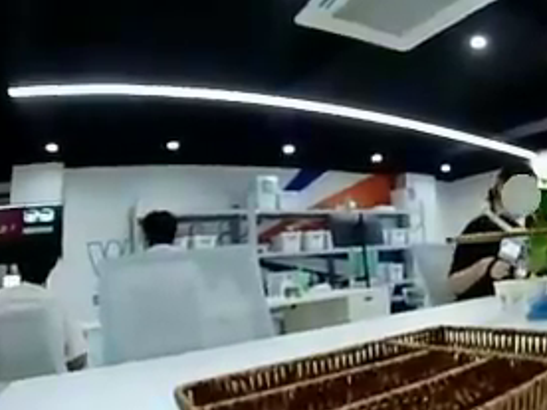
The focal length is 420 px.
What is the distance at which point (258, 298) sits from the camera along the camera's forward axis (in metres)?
1.108

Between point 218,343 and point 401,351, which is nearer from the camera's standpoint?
point 401,351

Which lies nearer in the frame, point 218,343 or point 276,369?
point 276,369

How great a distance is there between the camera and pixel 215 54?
3.118 meters

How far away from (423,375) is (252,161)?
4.814m

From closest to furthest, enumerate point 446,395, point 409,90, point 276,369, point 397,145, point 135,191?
point 446,395, point 276,369, point 409,90, point 135,191, point 397,145

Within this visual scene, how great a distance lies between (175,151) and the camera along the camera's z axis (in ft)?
15.534

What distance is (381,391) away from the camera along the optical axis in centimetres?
35.4

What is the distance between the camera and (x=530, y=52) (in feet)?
9.242

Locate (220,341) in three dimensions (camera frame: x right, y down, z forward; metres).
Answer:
(-0.149, 0.338, 1.038)

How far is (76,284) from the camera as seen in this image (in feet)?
13.076

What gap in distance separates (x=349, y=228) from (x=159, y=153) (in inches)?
93.07

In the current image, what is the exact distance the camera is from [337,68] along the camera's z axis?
3385 millimetres

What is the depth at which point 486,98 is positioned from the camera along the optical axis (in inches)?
145.52

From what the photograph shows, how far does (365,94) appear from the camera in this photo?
3.823m

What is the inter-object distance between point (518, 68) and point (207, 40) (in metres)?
2.583

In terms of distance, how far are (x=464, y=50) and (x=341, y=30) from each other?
113.5cm

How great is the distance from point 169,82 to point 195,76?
0.816 feet

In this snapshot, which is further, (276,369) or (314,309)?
(314,309)

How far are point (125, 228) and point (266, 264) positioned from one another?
1615 millimetres

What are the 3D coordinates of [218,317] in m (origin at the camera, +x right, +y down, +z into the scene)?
(-0.151, 0.280, 1.057)

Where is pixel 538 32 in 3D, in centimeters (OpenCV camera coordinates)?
(184.6, -142.6, 254.3)

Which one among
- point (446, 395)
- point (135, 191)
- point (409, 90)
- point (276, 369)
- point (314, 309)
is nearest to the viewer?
point (446, 395)
